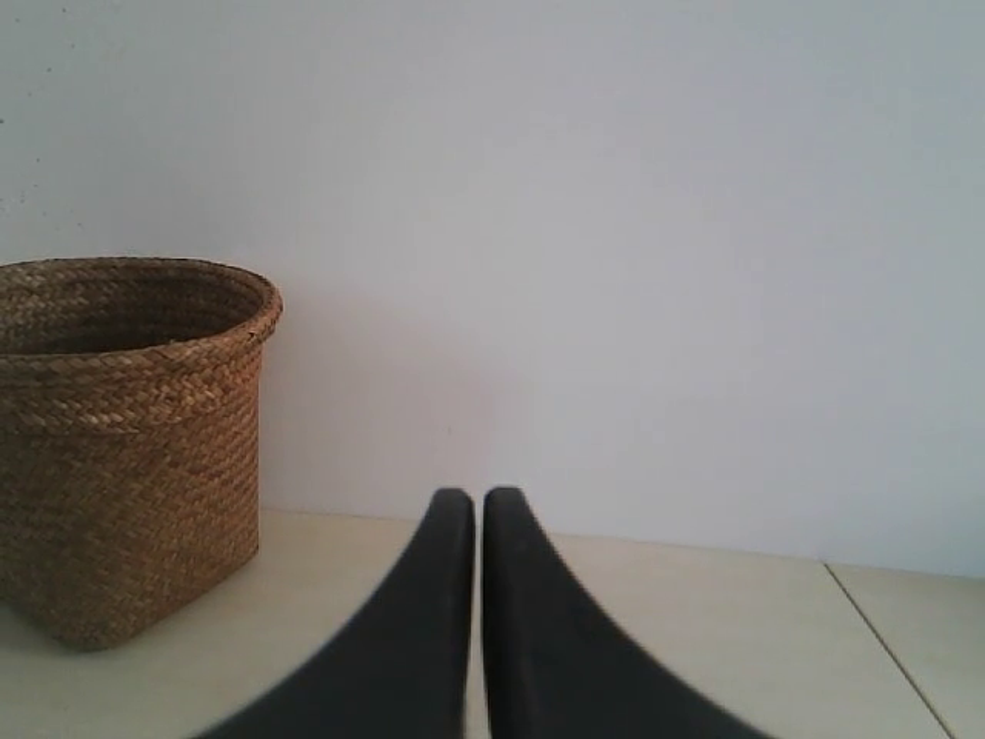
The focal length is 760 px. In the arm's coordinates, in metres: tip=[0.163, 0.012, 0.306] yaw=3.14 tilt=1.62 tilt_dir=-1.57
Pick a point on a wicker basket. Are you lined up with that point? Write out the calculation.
Wicker basket: pixel (125, 439)
Spot straight below the gripper: below the image
Gap right in the image ≈ -0.216 m
Gap up in the image ≈ 0.346 m
Image right, in the arm's axes = (cos(yaw), sin(yaw)) = (cos(3.14), sin(3.14)) = (-1.000, 0.002)
Image up, in the arm's axes = (-sin(yaw), cos(yaw)) = (-0.002, -1.000)
Move = gap right * image right + gap up * image up = -0.216 * (-1.000, 0.002) + 0.346 * (-0.002, -1.000) = (0.215, -0.346) m
Target = tip + move = (0.163, 0.012) + (0.215, -0.346) = (0.378, -0.334) m
Distance to move = sqrt(0.215^2 + (-0.346)^2) = 0.407 m
Lined up (within 0.02 m)? 0.407 >= 0.02, so no
